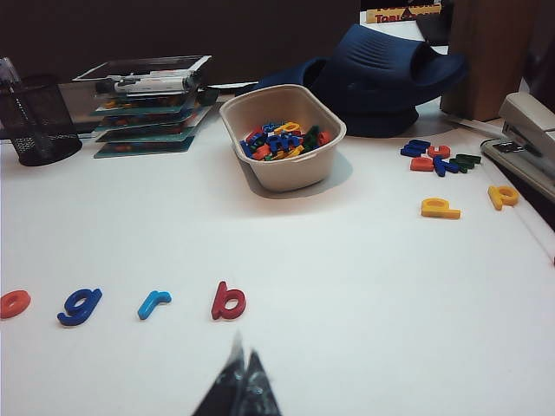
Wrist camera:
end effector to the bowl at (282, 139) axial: 37 centimetres
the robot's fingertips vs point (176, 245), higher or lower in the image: lower
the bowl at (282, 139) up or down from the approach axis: down
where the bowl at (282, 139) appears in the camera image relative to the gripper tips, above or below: above
